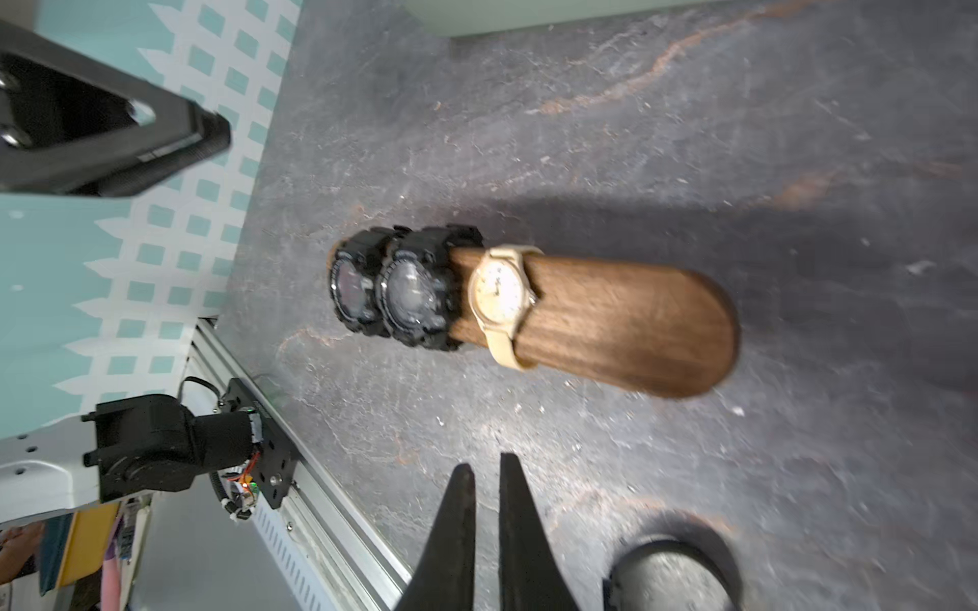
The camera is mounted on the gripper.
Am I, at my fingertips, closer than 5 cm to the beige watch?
No
